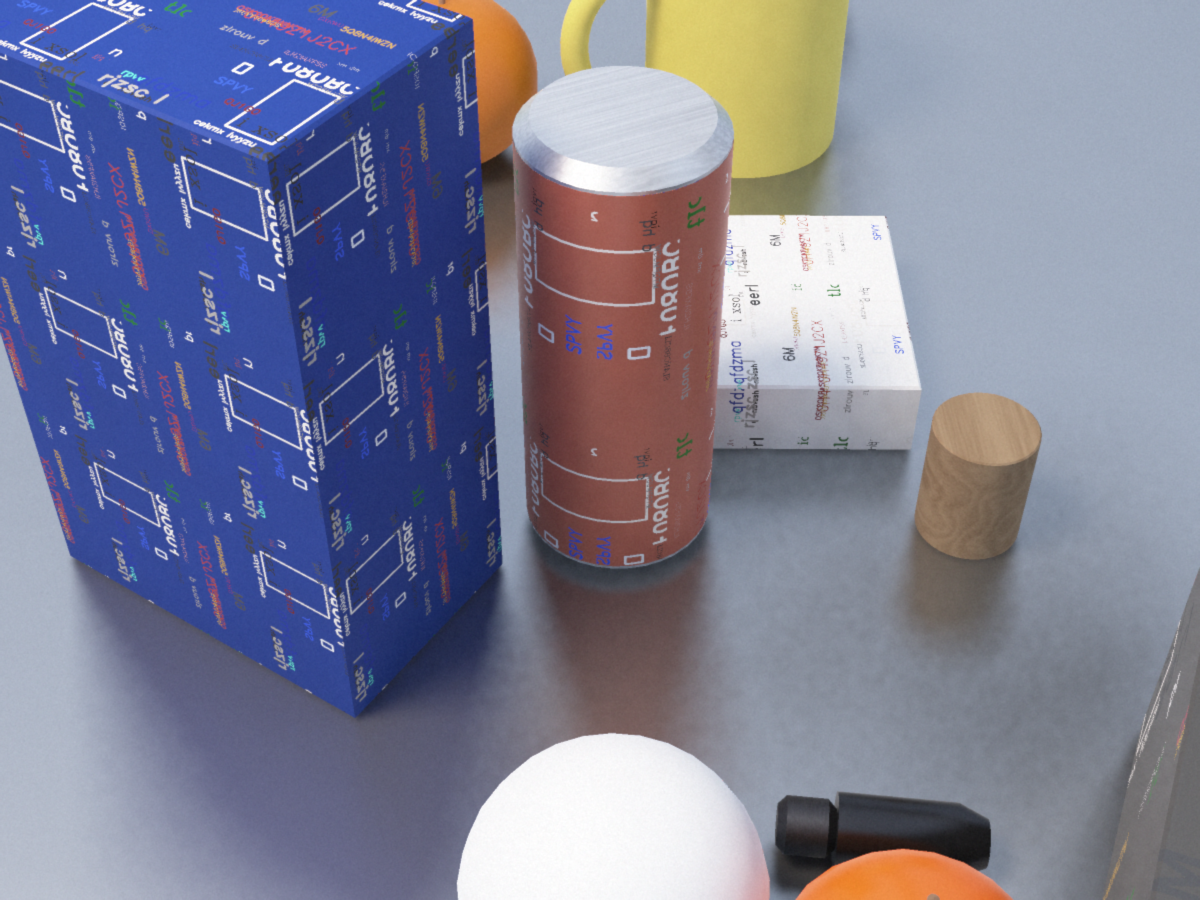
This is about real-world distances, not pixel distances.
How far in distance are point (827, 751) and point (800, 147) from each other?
0.27m

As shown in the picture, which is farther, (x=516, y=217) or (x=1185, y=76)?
(x=1185, y=76)

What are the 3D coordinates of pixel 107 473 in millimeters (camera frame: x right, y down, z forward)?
(-127, 6, 429)

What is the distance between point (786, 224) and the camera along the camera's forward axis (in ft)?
1.80

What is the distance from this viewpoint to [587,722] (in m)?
0.43

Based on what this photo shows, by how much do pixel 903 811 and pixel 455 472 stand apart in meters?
0.14

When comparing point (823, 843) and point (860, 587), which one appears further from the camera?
point (860, 587)

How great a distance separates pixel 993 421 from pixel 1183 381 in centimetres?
10.5

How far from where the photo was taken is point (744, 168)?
0.61 metres

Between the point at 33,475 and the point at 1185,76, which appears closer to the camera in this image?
the point at 33,475

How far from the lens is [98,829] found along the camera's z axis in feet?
1.34

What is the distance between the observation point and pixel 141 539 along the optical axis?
441 mm

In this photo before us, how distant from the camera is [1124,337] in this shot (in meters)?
0.55

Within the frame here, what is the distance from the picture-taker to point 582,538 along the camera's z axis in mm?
460

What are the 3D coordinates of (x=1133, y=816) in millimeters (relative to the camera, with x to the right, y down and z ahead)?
(119, 82, 371)

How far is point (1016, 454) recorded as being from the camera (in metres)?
0.45

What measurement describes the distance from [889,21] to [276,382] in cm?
42.3
